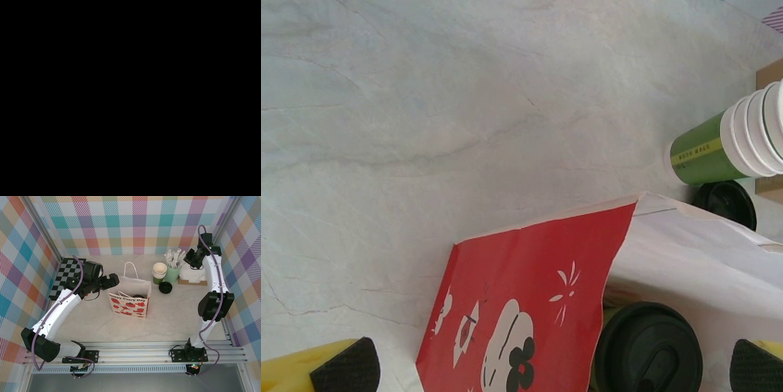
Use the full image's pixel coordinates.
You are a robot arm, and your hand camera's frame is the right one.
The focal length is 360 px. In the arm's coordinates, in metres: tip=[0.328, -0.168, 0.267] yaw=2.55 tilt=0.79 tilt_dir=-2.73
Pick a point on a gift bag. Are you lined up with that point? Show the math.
Gift bag: at (512, 318)
Spot straight below the gripper: (416, 311)
Gap right in the image ≈ 0.011 m
Gap up in the image ≈ 0.006 m
Image right, in the arm's axes = (cos(yaw), sin(yaw)) = (cos(2.55), sin(2.55)) = (-0.830, 0.558)
Image up, in the arm's axes = (-sin(yaw), cos(yaw)) = (-0.558, -0.830)
Move = gap right * image right + gap up * image up = 0.011 * (-0.830, 0.558) + 0.006 * (-0.558, -0.830) = (-0.012, 0.001) m
Target = tip + move = (0.328, -0.168) + (-0.012, 0.001) = (0.316, -0.167) m
Distance to move = sqrt((-0.012)^2 + 0.001^2) = 0.012 m
Lined up (within 0.02 m)? 0.012 < 0.02, so yes
